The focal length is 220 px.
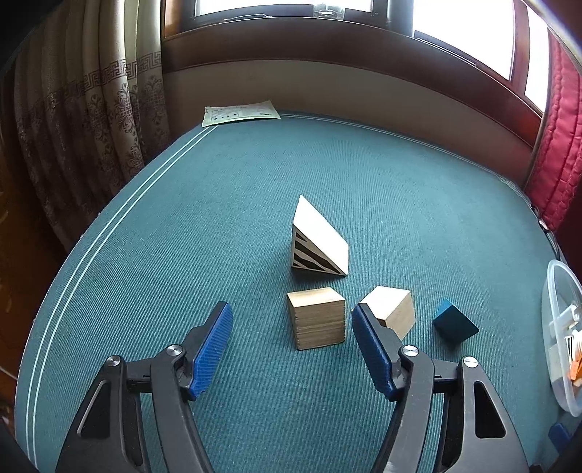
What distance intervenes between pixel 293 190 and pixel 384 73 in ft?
1.285

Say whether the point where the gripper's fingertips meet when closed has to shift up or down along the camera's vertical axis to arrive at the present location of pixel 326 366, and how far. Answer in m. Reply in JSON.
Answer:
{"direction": "down", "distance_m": 0.033}

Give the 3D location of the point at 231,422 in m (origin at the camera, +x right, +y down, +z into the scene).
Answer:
(-0.031, 0.093, 0.088)

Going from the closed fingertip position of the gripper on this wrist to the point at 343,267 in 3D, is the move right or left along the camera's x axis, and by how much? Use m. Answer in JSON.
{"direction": "right", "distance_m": 0.037}

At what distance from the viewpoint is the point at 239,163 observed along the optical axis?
24.9 centimetres

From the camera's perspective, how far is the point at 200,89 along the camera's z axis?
0.428 m

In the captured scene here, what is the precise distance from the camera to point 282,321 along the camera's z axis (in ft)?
0.430

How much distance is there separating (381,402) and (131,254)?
21.1cm

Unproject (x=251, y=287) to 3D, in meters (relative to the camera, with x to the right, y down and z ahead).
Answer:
(-0.026, 0.027, 0.145)

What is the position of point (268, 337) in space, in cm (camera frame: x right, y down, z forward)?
(-1.3, 5.3, 12.4)

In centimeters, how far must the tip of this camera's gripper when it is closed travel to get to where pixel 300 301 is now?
1.1

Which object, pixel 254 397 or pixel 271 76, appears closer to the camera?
pixel 254 397

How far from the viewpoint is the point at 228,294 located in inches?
5.51

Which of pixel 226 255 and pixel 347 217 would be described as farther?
pixel 347 217

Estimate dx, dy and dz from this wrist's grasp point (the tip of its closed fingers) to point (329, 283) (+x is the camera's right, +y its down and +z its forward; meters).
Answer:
(0.026, -0.010, 0.020)

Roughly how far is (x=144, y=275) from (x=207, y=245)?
0.057 metres

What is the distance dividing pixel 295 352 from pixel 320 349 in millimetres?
15

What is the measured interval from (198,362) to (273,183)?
7.42 inches

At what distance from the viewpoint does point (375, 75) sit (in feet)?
1.146

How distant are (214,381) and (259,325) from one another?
0.146 ft

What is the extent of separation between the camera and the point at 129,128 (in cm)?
39.0

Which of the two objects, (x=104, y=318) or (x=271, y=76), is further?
(x=271, y=76)

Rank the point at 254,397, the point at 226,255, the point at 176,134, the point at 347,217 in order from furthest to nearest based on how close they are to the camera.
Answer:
the point at 176,134 → the point at 347,217 → the point at 226,255 → the point at 254,397

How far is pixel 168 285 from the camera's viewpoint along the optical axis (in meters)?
0.140

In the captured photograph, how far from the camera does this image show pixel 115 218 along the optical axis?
179mm

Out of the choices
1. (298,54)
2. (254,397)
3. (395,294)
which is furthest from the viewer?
(298,54)

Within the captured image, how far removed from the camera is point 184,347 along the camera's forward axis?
74mm
